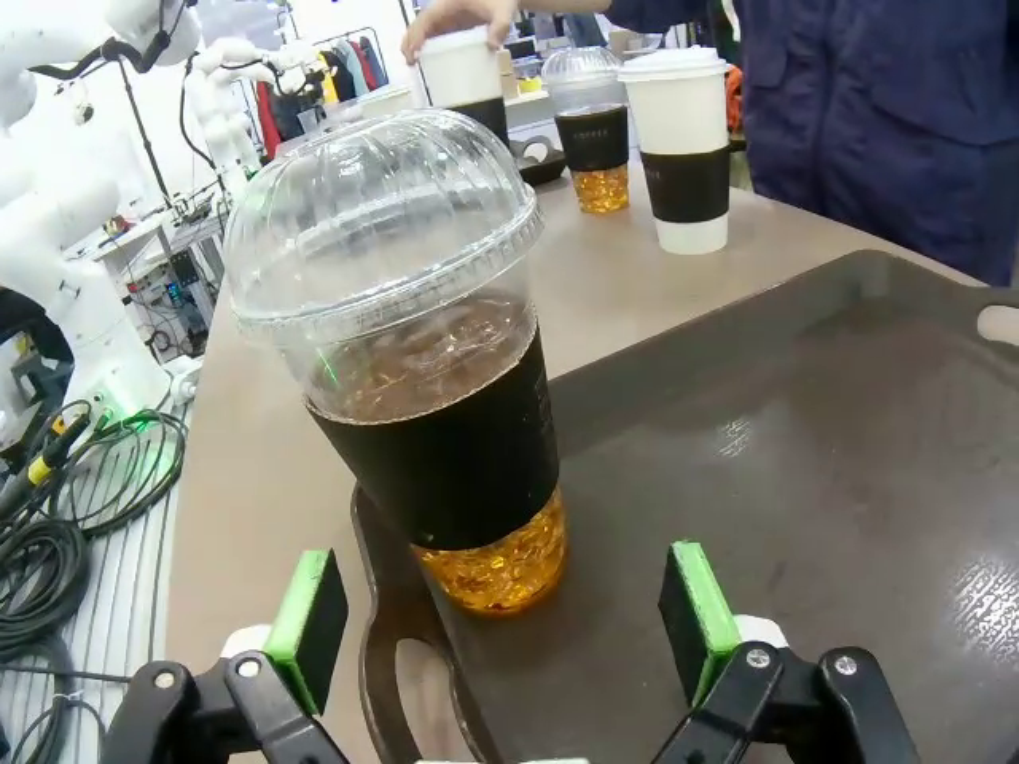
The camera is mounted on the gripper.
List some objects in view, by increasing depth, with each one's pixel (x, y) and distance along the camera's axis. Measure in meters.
clear plastic cup: [382, 260]; 0.124 m
brown serving tray: [839, 440]; 0.250 m
clear plastic cup: [589, 104]; 0.516 m

